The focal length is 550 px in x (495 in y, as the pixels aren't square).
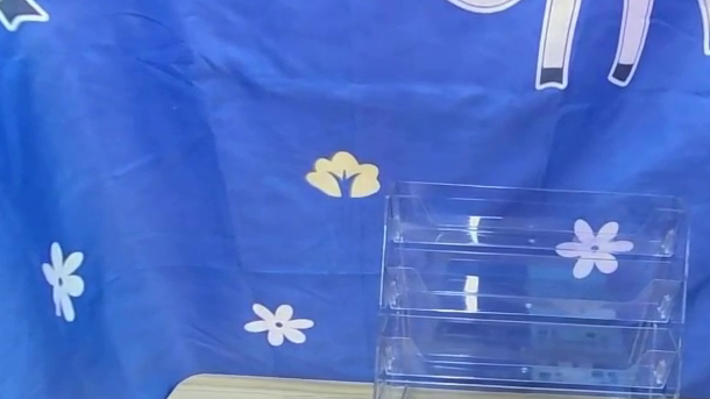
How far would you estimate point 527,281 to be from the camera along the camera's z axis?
0.63m

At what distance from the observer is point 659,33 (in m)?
0.48

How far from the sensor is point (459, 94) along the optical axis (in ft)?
1.72

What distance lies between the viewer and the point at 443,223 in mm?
615

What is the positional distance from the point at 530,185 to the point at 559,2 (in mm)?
202

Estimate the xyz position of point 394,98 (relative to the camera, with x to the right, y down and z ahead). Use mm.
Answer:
(40, -103, 537)

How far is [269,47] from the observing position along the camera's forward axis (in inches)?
20.52

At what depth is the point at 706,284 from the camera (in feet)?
1.87

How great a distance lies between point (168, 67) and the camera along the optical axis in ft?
1.83

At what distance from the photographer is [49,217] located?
22.79 inches

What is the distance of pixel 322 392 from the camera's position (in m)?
0.74

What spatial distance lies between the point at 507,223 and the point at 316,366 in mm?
355

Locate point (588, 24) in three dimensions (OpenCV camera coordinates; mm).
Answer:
(200, -168, 467)

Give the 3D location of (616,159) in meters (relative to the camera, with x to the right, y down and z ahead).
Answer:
(0.273, -0.051, 0.547)
